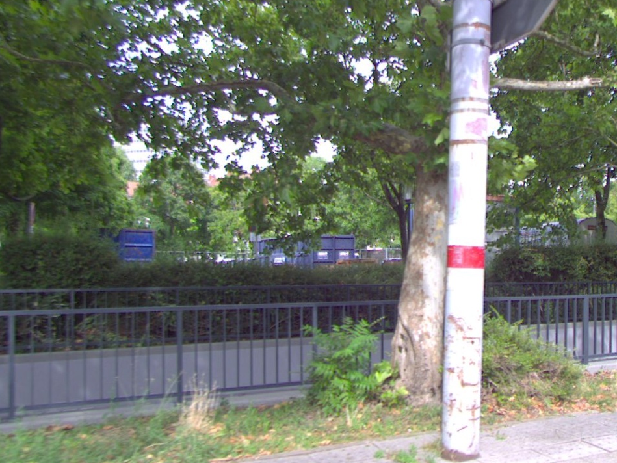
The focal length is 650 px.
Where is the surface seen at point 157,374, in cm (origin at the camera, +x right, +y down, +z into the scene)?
(-229, 213, 1035)

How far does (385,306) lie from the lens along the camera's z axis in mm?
7000

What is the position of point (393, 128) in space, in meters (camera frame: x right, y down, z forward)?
(0.88, -1.01, 6.57)

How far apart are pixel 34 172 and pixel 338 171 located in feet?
25.8

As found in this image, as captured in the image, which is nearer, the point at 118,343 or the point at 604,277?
the point at 118,343

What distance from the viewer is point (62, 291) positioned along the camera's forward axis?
10967 millimetres

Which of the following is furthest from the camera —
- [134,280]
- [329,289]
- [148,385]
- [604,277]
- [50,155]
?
[50,155]

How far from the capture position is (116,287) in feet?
34.3

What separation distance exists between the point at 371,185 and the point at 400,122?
7132 mm

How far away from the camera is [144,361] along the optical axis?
10341 millimetres

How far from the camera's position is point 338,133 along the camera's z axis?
629 centimetres

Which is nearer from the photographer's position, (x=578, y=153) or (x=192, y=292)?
(x=192, y=292)

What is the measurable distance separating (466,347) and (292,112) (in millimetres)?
2768

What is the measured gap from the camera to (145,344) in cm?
1083

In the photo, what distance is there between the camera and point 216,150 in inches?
477

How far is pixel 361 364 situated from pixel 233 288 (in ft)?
17.0

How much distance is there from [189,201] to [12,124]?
467cm

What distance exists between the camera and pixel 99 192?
24.8 meters

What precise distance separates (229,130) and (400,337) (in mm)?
7246

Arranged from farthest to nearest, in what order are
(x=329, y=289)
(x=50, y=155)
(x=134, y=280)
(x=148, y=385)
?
(x=50, y=155), (x=329, y=289), (x=134, y=280), (x=148, y=385)

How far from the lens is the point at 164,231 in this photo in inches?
2727

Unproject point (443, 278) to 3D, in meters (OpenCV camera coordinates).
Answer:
(2.95, 0.98, 13.73)

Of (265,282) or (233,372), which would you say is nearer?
(233,372)
